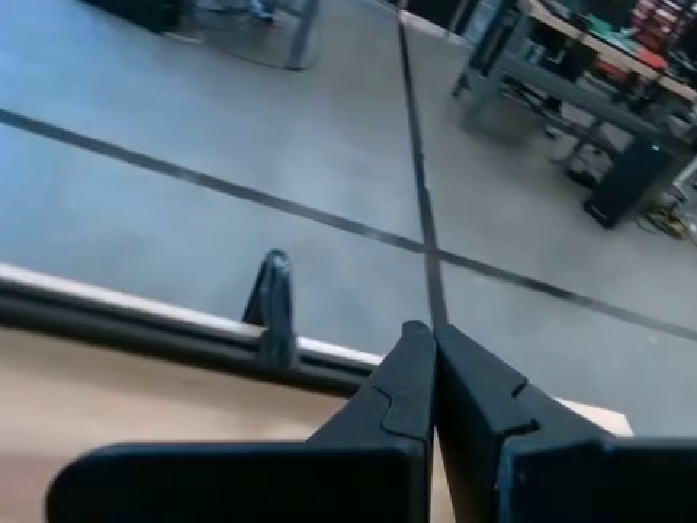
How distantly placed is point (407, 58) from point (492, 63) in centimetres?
98.2

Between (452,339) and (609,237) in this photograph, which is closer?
(452,339)

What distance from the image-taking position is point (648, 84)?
2934 millimetres

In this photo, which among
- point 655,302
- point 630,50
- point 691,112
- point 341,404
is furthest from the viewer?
point 691,112

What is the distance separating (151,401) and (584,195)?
3.405m

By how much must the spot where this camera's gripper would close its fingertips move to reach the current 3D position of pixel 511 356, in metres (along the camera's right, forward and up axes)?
(0.599, 1.619, -0.341)

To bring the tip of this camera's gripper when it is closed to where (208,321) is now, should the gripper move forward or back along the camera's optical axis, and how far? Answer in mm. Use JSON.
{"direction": "forward", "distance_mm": 211}

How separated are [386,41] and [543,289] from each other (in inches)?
105.44

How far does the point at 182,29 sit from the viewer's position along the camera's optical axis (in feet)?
8.634

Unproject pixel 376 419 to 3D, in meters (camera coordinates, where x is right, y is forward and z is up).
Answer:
(0.004, 0.063, -0.021)

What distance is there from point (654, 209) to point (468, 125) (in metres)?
1.560

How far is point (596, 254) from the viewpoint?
2.575m

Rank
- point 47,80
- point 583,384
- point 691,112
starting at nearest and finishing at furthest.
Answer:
point 583,384, point 47,80, point 691,112

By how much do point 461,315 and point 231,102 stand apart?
1466 mm

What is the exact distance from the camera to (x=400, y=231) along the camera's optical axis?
2.034m

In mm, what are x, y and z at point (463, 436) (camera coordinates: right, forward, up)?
(19, 75, -29)

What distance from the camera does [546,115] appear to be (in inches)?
130.16

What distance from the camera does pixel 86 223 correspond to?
1.474m

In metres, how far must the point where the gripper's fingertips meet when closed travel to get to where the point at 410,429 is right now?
0.050

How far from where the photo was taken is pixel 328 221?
1.905 meters

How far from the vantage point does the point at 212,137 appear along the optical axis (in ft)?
6.663

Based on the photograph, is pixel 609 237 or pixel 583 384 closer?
pixel 583 384

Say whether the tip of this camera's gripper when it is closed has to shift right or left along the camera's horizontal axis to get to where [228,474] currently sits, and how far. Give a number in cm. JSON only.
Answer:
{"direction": "left", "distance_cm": 3.0}

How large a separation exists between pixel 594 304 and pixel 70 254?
2.154 metres

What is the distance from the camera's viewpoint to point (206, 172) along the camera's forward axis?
1849 millimetres

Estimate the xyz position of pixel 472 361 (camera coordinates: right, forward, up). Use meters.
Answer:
(0.022, 0.082, -0.018)

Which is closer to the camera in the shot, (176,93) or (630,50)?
(176,93)
